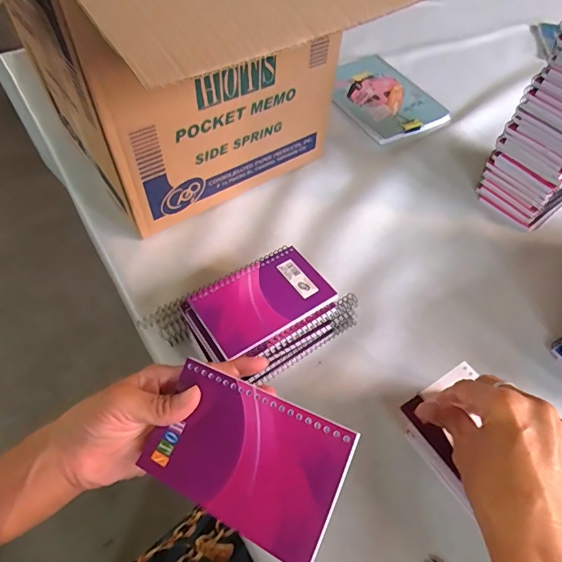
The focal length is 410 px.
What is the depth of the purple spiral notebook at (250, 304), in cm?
41.4
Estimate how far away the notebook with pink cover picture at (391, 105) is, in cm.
72.4
